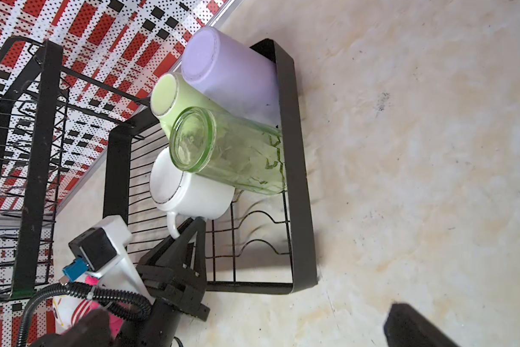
Suppose the gripper extends 100 mm forward. Do the fingertips end up beyond the point level with the lilac tumbler?
no
Express, in the camera's frame, the shift needed to bring the white mug located at (188,194) to the location of the pale green mug located at (174,96): left/right, up/down, forward/back.
left 22 mm, up 116 mm and forward 18 mm
Is the end effector's horizontal position to the left of the lilac tumbler?
no
